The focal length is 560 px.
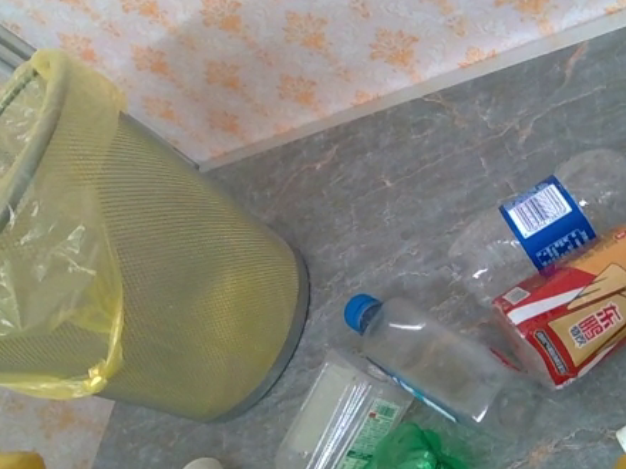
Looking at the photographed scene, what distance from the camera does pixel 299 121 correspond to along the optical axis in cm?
73.4

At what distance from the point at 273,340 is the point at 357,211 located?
0.155m

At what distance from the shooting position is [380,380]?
1.234 ft

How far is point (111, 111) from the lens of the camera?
42.1cm

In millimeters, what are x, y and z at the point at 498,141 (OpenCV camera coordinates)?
(160, -80, 480)

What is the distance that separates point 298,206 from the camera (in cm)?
63.0

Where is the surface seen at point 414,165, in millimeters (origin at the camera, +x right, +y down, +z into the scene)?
(98, -65, 536)

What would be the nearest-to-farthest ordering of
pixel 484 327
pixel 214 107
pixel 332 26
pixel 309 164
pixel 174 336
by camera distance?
pixel 484 327 → pixel 174 336 → pixel 332 26 → pixel 309 164 → pixel 214 107

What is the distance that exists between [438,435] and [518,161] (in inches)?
9.03

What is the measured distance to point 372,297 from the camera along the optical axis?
44.2 centimetres

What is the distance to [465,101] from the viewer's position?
0.532m

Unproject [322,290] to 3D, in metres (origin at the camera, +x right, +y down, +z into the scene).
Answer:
(0.009, 0.055, 0.539)

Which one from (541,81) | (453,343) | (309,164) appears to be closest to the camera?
(453,343)

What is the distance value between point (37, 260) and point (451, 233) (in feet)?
1.020

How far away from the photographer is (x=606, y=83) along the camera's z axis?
1.430ft

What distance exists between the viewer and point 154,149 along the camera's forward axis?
45.3 cm

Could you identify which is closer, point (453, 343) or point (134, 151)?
point (453, 343)

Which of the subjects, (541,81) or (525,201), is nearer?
(525,201)

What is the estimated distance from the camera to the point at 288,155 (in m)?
0.697

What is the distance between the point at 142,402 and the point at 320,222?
0.817 feet

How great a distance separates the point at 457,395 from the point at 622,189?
0.541 ft

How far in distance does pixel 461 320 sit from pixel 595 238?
11.9cm

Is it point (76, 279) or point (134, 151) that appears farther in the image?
point (134, 151)
